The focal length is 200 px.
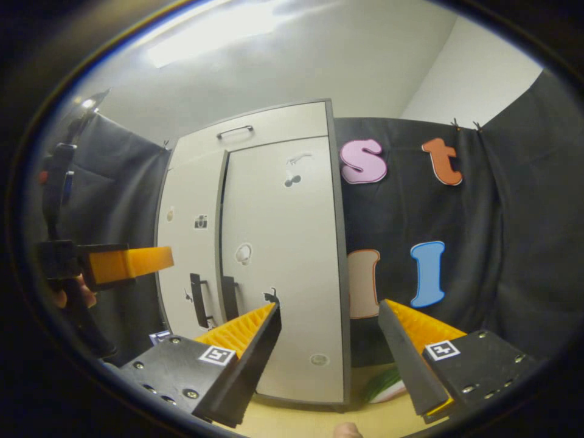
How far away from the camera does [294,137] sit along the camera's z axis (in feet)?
1.459

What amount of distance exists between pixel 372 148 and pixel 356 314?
0.774 meters

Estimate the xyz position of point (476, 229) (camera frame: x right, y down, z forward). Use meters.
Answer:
(0.841, 0.050, 0.598)

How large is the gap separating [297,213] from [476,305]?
38.86 inches

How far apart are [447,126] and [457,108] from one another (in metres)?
0.505

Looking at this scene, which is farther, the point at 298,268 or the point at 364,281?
the point at 364,281

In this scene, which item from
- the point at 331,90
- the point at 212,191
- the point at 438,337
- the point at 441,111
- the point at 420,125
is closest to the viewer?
the point at 438,337

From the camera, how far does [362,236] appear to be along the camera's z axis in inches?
26.57

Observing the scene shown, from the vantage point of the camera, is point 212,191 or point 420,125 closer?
point 212,191

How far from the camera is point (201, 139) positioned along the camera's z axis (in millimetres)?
472

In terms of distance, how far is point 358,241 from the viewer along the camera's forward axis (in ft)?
2.199

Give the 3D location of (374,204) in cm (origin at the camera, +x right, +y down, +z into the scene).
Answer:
(31.8, -6.8, 70.5)

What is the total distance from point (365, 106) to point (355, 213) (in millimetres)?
1876

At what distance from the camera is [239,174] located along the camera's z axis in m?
0.439

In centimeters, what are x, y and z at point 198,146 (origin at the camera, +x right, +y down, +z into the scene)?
(-26.7, -22.5, 46.5)

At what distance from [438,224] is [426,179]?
0.766ft

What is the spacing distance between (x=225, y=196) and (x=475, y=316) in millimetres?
1191

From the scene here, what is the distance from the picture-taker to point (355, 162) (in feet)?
2.438

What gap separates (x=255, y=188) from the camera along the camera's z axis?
427 millimetres

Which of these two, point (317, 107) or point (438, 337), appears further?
point (317, 107)

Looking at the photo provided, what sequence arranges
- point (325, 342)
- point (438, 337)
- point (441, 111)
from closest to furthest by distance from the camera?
1. point (438, 337)
2. point (325, 342)
3. point (441, 111)

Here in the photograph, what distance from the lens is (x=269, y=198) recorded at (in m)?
0.419

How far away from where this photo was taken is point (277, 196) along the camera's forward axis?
16.45 inches
